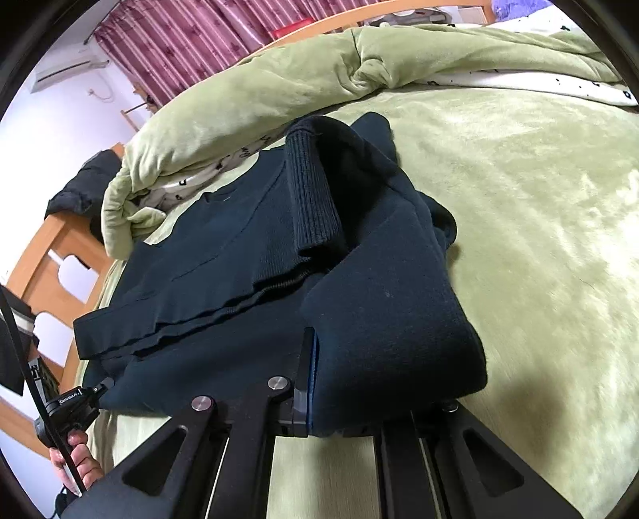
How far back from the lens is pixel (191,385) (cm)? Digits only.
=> 17.5
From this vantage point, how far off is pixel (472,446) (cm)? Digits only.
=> 5.0
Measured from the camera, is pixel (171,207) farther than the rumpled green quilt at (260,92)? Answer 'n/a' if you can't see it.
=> yep
